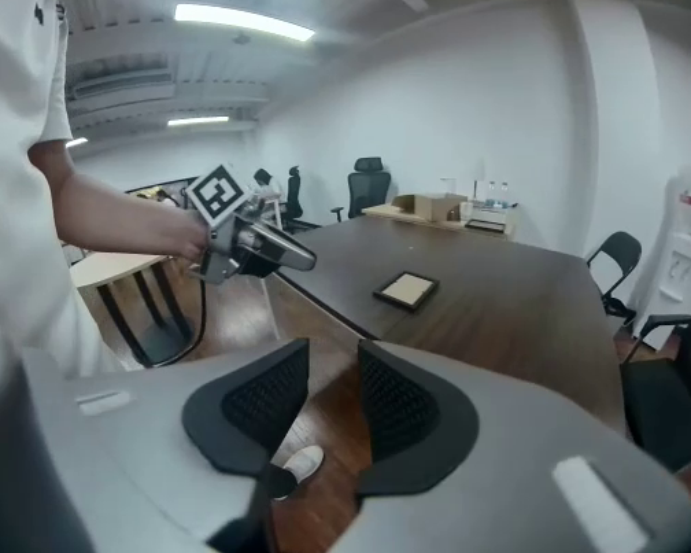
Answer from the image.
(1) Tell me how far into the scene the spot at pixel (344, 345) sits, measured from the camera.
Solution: The spot at pixel (344, 345) lies at roughly 1141 millimeters from the camera.
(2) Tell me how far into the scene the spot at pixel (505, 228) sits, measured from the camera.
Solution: The spot at pixel (505, 228) lies at roughly 827 millimeters from the camera.
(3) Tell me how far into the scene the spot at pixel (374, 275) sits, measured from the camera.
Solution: The spot at pixel (374, 275) lies at roughly 544 millimeters from the camera.
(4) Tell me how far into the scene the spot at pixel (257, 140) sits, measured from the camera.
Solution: The spot at pixel (257, 140) lies at roughly 3519 millimeters from the camera.
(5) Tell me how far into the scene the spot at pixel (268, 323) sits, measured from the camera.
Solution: The spot at pixel (268, 323) lies at roughly 1324 millimeters from the camera.
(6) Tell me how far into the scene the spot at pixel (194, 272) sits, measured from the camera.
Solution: The spot at pixel (194, 272) lies at roughly 246 millimeters from the camera.
